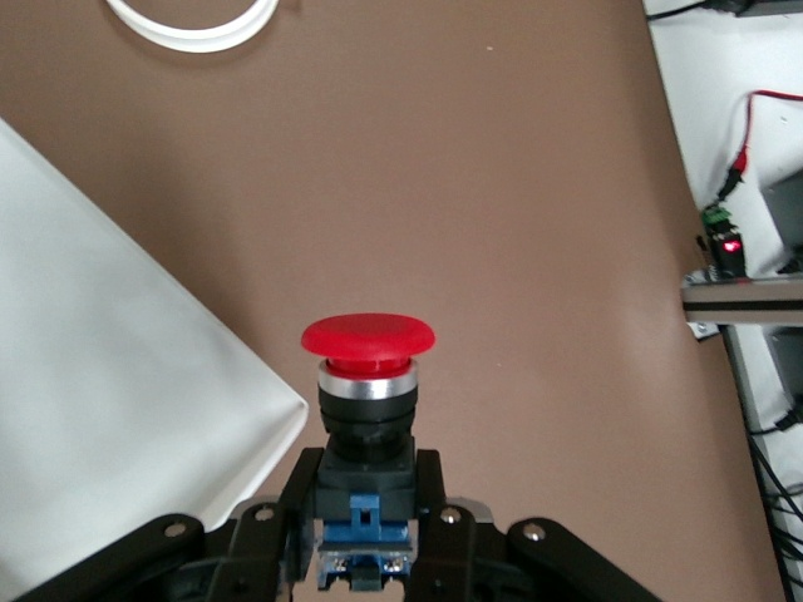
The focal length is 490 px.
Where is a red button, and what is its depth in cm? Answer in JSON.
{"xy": [364, 345], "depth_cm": 13.1}
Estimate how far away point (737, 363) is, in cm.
55.6
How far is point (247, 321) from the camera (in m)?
0.438
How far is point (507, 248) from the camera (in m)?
0.497
